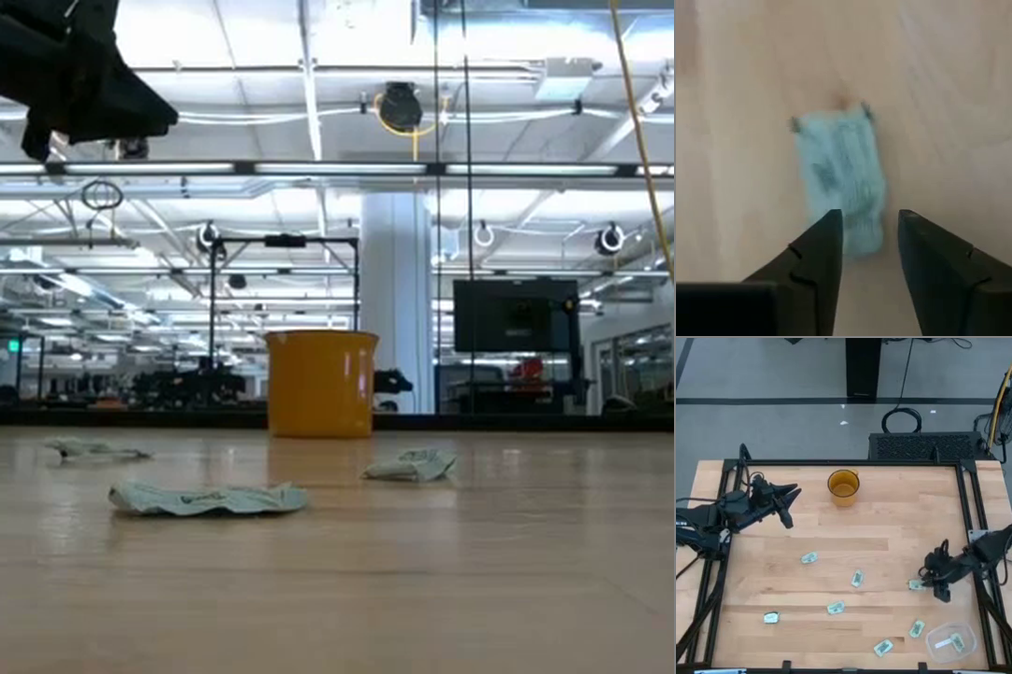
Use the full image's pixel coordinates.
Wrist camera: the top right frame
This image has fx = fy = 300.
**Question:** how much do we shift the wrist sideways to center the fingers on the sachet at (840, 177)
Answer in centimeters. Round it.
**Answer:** Left: 1 cm.

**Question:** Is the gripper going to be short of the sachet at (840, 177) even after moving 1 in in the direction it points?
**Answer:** No.

